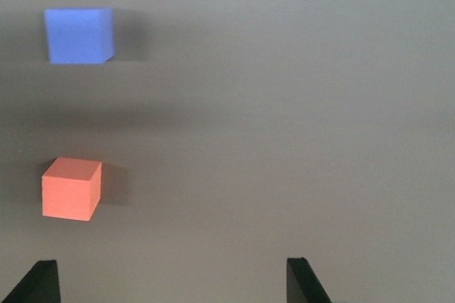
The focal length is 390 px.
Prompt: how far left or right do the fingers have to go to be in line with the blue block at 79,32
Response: 4.6 inches left, approximately.

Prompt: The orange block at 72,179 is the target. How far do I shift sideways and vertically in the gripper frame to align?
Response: Move the gripper 5.8 inches left and 1.9 inches down.

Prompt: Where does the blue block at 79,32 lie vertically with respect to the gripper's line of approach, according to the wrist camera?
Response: Moving 5.1 inches up aligns it.

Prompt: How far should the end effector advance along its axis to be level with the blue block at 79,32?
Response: Something like 11.0 inches.

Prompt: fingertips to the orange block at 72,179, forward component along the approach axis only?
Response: 12.9 inches.

